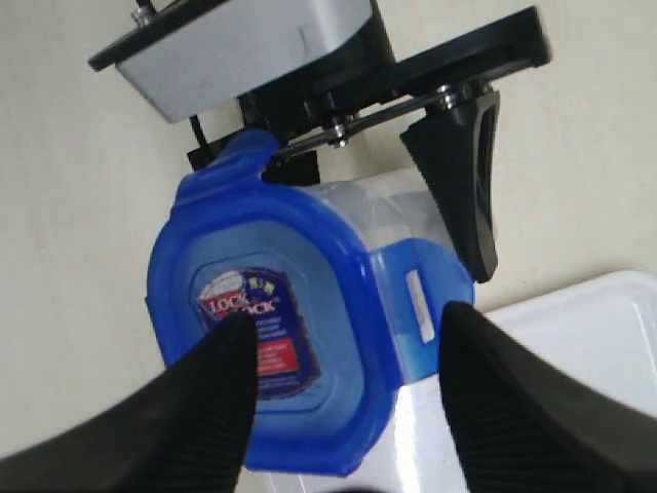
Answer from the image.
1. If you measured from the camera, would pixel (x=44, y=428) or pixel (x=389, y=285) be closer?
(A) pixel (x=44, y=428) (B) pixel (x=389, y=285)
(B) pixel (x=389, y=285)
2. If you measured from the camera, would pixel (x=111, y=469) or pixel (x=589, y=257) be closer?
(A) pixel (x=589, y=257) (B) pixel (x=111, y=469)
(B) pixel (x=111, y=469)
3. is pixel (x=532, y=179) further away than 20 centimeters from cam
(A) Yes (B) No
(A) Yes
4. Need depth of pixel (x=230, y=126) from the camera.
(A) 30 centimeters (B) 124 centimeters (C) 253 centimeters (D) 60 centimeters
(A) 30 centimeters
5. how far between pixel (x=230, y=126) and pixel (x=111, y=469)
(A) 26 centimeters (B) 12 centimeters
(A) 26 centimeters
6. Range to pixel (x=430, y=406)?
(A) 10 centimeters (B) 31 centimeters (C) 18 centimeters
(B) 31 centimeters
